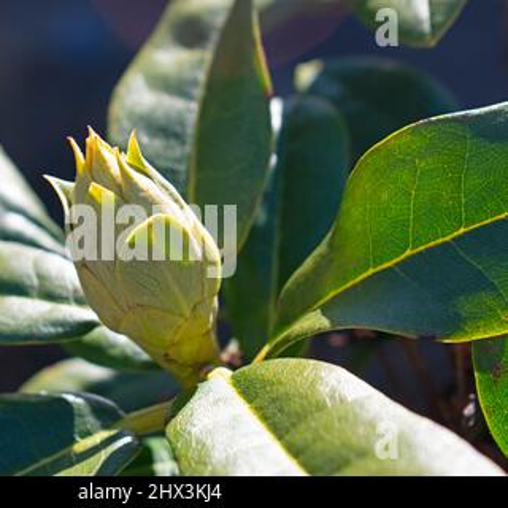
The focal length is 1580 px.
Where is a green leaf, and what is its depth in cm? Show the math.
Pixel: (310, 429)
Opposite edges: (177, 416), (500, 470)
Size in the image = √((500 − 177)² + (470 − 416)²) = 327 px
Real size ≈ 4.4 cm
Depth = focal length × real size / size in the image = 1580 × 4.4 / 327 = 21.3 cm
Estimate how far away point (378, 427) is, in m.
0.203
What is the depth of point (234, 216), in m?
0.277
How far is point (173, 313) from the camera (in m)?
0.241
